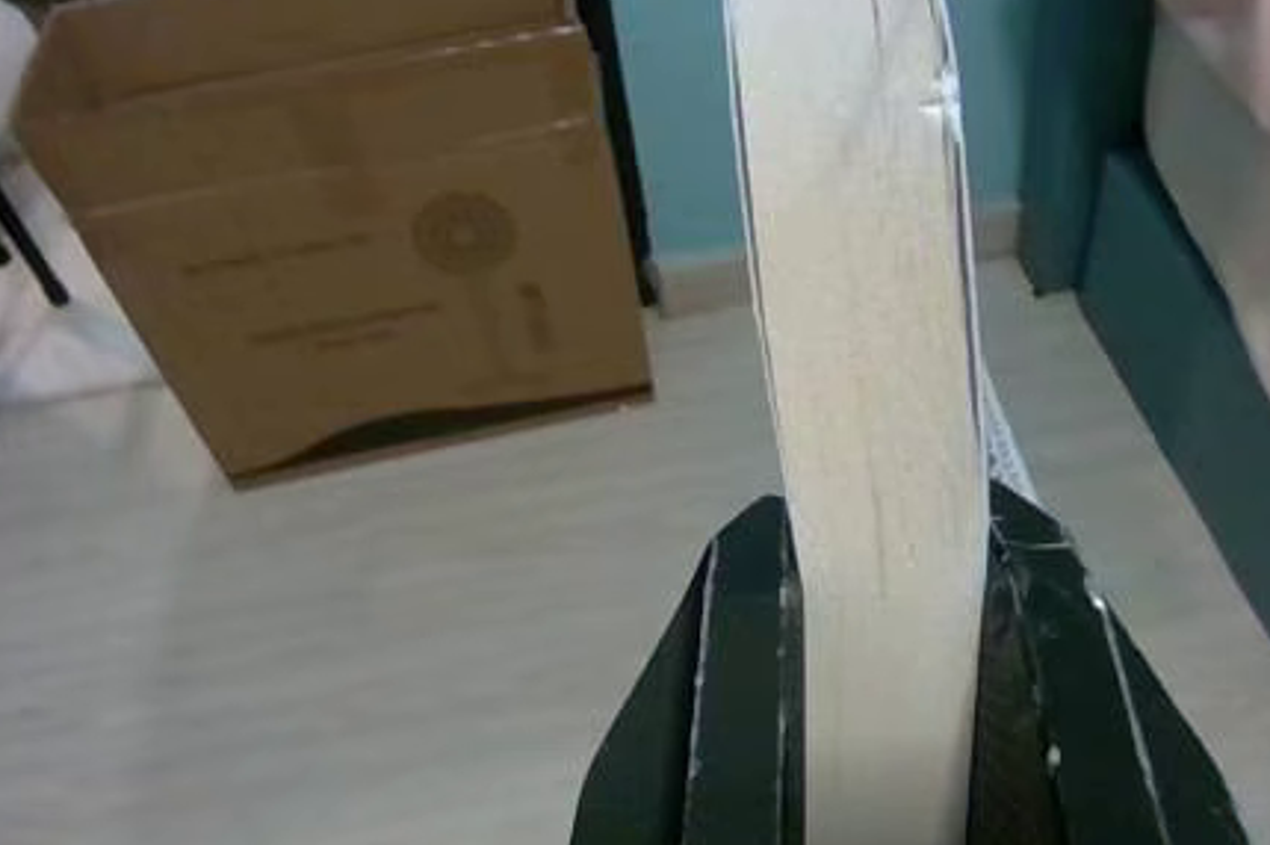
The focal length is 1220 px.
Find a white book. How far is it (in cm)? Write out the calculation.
Position in the image: (857, 341)
Edge pixels: (788, 496), (985, 479)
Apparent size = sqrt((985 - 788)**2 + (496 - 479)**2) = 198 px
True size ~ 1.3 cm
Depth = focal length * true size / apparent size = 1220 * 1.3 / 198 = 8.0 cm
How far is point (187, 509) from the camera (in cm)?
107.5
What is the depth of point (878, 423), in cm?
8.1
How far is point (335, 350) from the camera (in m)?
1.00
